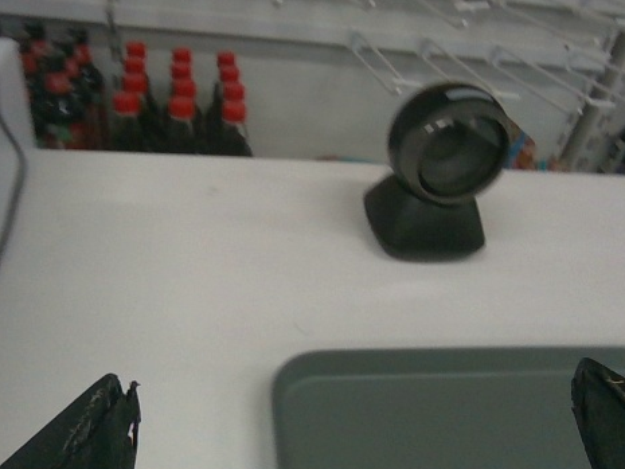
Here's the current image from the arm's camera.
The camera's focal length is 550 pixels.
Query: From this vantage point, how far off is pixel (297, 417) in m?
Result: The camera is 0.304 metres from pixel (297, 417).
Query: Which sits in front relative to the camera, pixel (186, 16) or pixel (273, 307)?
Result: Should be pixel (273, 307).
Query: camera to pixel (174, 121) distance pls
In m, please.
Result: It's roughly 0.719 metres from the lens.
